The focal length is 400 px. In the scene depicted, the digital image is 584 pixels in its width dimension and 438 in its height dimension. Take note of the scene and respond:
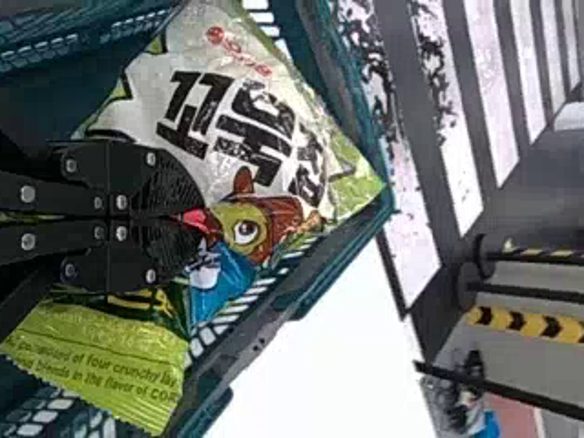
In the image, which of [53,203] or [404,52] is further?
[404,52]

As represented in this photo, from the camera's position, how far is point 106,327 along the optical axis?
216 mm

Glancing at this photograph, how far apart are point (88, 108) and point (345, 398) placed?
43.9 cm

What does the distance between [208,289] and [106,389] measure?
0.078m

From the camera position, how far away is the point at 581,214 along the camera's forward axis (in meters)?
5.111

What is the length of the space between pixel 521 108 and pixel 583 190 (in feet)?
9.240

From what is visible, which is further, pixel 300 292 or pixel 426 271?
pixel 426 271

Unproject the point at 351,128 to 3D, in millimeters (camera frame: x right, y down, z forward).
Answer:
(57, -86, 372)

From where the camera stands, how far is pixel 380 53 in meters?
1.863

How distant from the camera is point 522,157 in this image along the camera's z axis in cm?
332.5

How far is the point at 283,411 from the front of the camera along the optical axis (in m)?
0.441

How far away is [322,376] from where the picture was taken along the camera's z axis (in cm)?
48.3

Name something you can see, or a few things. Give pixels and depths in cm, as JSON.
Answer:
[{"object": "green snack bag", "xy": [101, 351], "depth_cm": 21.1}, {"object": "white snack bag", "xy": [229, 62], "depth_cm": 26.1}]

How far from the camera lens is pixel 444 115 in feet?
7.536

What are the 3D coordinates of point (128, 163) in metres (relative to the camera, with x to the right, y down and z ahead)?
(-0.079, -0.027, 0.200)

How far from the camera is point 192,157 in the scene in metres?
0.241

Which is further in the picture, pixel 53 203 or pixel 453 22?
pixel 453 22

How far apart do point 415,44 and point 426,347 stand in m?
1.667
